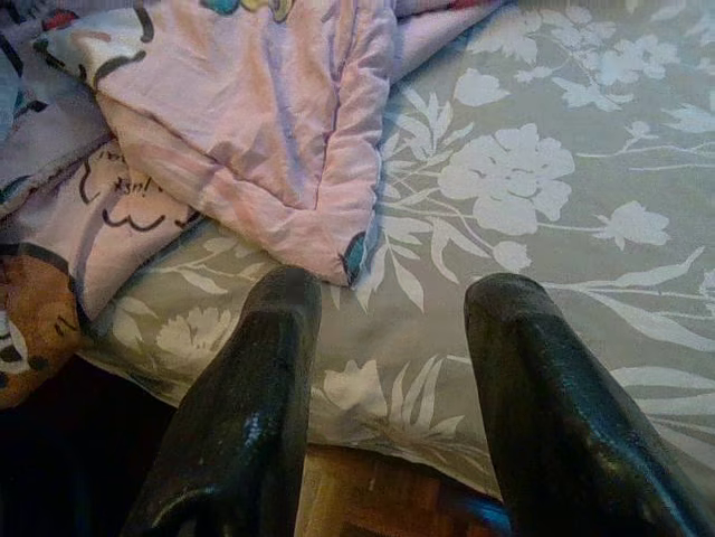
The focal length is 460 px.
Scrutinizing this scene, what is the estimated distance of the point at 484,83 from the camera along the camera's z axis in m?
0.358

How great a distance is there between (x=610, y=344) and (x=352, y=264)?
0.521ft

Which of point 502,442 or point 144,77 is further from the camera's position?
point 144,77

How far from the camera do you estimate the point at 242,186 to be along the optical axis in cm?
29.9

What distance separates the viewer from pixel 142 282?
0.315 meters

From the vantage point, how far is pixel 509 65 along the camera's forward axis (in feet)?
1.195

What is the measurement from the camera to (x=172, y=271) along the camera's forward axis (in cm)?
31.3

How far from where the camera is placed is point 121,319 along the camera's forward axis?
1.053 feet

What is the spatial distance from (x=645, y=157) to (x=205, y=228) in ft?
1.024

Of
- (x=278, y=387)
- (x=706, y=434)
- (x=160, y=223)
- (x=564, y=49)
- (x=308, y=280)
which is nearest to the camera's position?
(x=278, y=387)

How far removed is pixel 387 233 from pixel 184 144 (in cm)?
14.8

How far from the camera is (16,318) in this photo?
0.992 feet

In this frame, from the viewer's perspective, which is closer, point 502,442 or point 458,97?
point 502,442

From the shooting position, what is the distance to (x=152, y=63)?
319mm

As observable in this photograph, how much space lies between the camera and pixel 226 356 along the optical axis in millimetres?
68

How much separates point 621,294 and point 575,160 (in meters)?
0.103

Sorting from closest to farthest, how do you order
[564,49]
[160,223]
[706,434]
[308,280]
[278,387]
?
[278,387], [308,280], [706,434], [160,223], [564,49]

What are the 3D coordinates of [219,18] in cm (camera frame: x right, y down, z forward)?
(-10.8, -19.5, 34.8)

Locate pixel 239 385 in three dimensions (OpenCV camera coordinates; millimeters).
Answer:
(-16, 16, 61)

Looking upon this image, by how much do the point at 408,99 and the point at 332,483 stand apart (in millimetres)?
460

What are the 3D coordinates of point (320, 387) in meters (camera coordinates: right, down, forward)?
(-0.025, 0.077, 0.290)

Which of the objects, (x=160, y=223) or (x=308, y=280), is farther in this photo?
(x=160, y=223)
